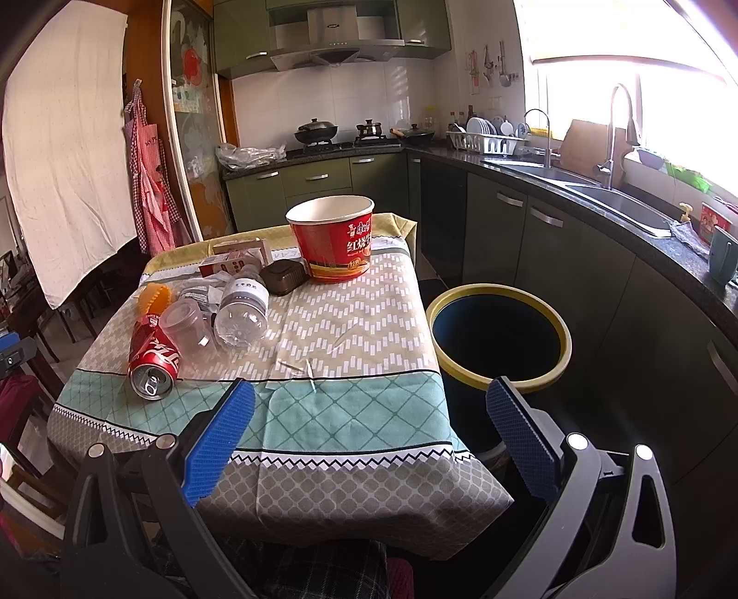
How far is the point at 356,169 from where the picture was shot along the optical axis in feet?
5.806

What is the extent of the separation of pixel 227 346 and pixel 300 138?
6.362 ft

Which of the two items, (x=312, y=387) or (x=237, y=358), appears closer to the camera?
(x=312, y=387)

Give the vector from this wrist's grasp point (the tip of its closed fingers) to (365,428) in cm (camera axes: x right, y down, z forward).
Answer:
(-0.3, 7.0, 9.8)

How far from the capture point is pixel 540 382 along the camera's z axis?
0.288 meters

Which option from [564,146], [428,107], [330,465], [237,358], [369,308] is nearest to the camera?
[330,465]

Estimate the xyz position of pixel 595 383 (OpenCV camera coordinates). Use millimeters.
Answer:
(572, 199, 517)

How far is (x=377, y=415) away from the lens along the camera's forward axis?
0.778 feet

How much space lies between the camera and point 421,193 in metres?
1.631

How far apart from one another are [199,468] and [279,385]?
0.215 m

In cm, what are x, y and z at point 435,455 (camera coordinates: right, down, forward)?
(5.4, 11.9, 19.6)

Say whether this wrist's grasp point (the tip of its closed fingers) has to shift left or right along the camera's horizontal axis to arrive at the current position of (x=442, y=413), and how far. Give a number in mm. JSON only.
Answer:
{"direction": "right", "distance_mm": 66}

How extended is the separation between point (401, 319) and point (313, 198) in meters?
1.717

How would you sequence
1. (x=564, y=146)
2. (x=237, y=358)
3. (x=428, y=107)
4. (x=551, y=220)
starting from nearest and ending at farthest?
(x=237, y=358), (x=551, y=220), (x=564, y=146), (x=428, y=107)

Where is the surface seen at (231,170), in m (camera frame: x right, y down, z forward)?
(-0.925, -0.914, 1.624)

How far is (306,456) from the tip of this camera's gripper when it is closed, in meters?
0.129

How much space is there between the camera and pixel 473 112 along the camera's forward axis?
1.548 metres

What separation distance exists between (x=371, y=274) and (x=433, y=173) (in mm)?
1175

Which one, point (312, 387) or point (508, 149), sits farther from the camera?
point (508, 149)

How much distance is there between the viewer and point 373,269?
0.453m

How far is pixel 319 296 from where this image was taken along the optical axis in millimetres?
402

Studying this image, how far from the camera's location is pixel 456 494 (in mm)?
172

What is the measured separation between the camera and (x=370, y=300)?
38.5 centimetres

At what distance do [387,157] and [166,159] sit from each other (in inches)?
54.33

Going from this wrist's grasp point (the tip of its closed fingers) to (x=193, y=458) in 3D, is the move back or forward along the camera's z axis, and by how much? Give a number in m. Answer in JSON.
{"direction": "back", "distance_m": 0.070}

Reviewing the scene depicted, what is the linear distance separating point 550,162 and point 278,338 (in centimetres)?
136.3

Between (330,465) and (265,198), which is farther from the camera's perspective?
(265,198)
